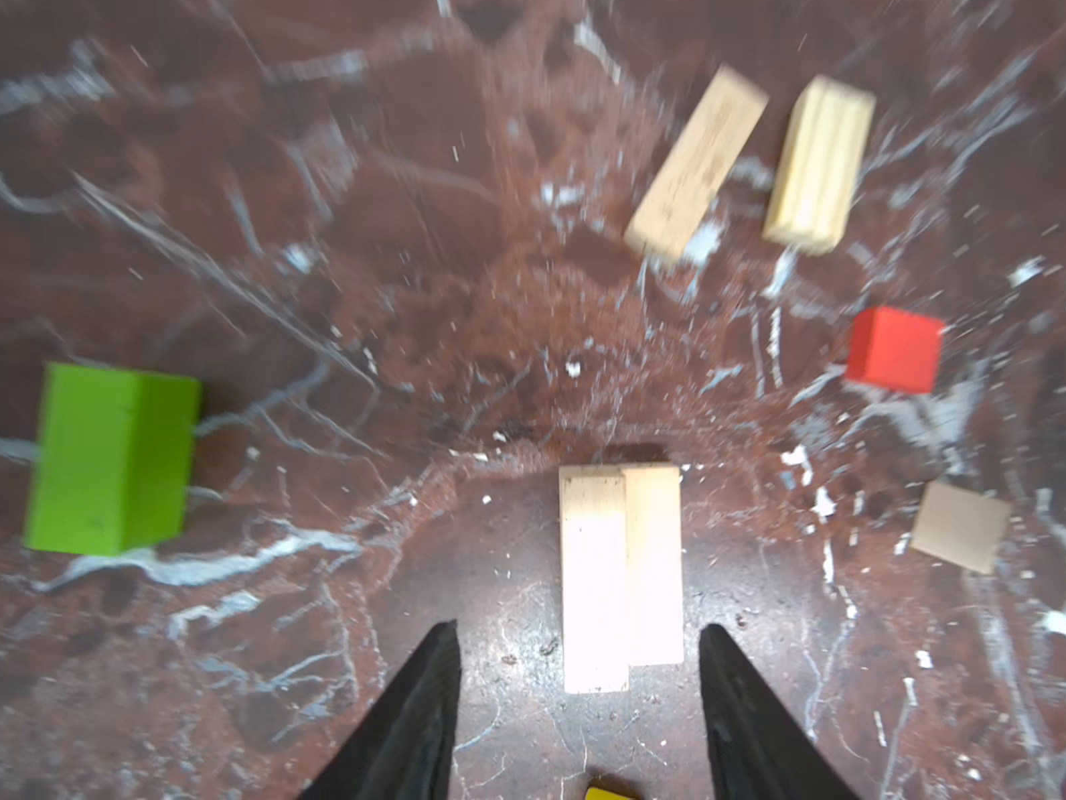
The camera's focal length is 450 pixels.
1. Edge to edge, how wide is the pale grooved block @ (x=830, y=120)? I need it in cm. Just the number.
3.3
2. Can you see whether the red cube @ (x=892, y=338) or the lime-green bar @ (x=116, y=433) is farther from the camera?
red cube
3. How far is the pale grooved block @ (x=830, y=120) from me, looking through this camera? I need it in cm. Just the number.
19.5
